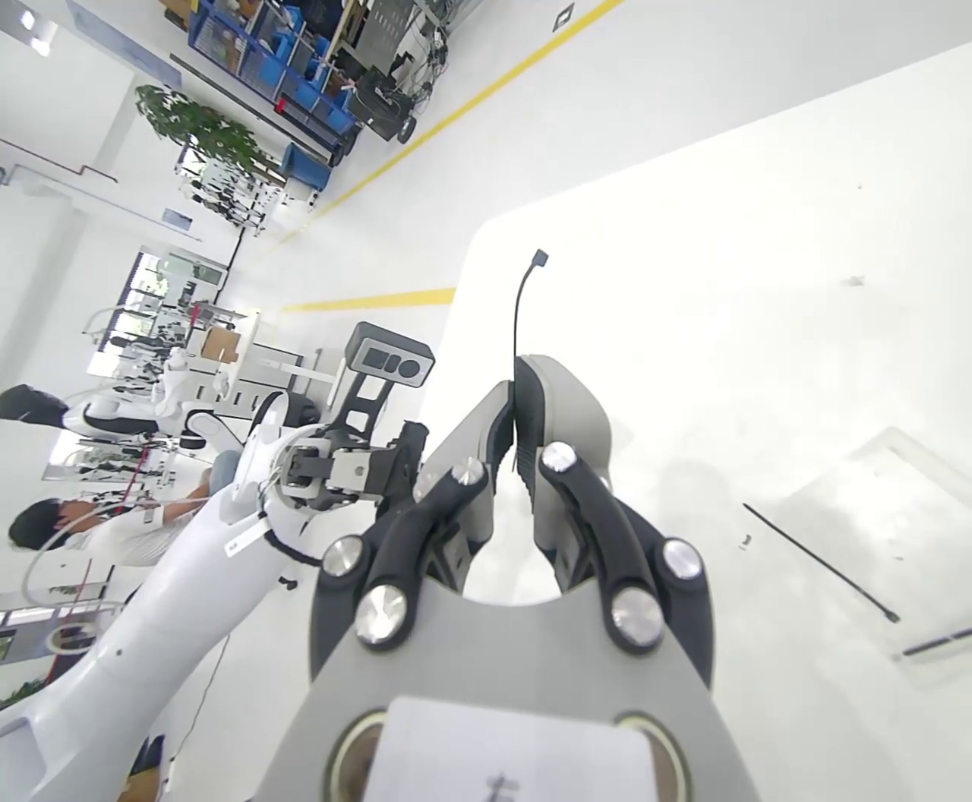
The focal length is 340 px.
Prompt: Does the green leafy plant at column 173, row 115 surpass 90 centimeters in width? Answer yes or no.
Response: No

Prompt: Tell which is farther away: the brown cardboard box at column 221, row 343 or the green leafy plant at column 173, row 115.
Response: The green leafy plant

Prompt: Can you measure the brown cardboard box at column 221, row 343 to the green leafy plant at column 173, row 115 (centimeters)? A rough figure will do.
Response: 366 centimeters

